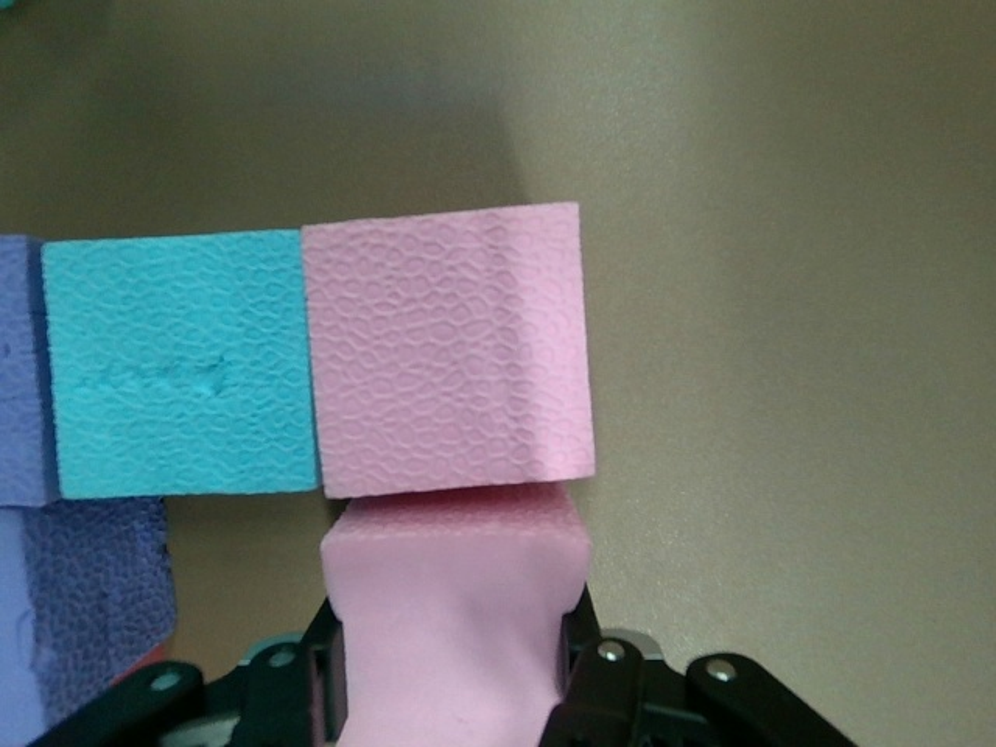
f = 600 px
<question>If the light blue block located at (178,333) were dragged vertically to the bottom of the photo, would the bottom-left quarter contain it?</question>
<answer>Yes</answer>
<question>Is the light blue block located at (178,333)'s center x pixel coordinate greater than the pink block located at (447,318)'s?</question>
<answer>No</answer>
